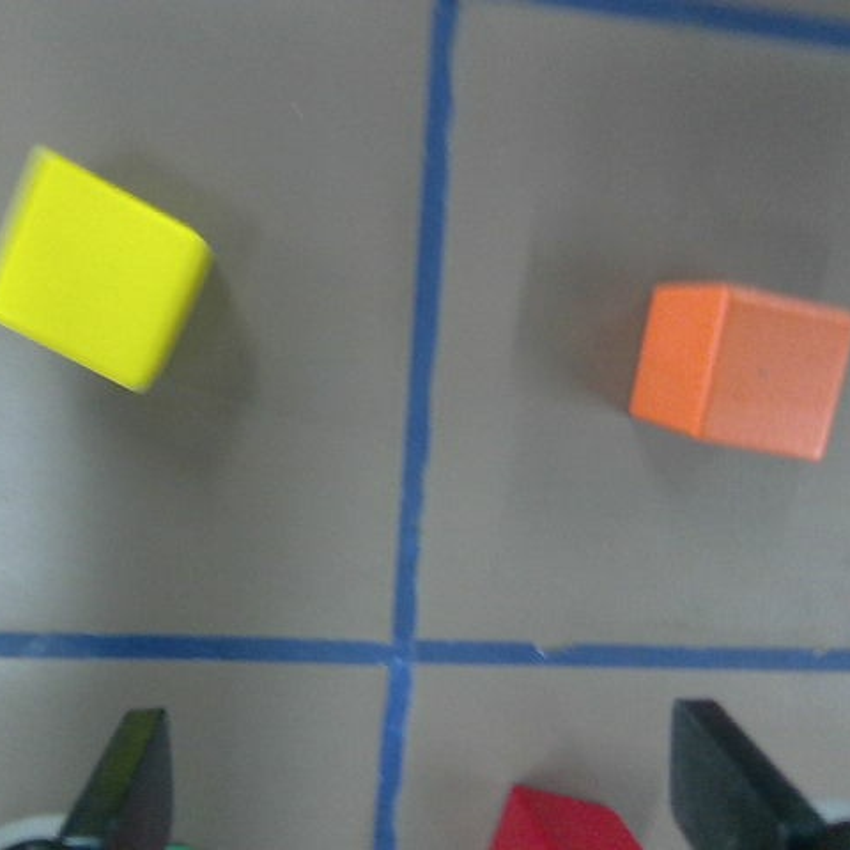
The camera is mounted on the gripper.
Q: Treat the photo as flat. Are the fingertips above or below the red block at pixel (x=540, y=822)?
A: In the photo, the fingertips are above the red block at pixel (x=540, y=822).
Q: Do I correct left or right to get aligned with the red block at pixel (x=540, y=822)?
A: Looks like right.
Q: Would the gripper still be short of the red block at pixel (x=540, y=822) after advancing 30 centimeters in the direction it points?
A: no
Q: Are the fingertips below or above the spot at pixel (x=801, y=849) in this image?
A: In the image, the fingertips are above the spot at pixel (x=801, y=849).
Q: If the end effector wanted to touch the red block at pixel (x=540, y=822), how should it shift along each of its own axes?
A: It's 6.0 centimeters to the right, 11.3 centimeters down and 14.7 centimeters forward in the gripper's frame.
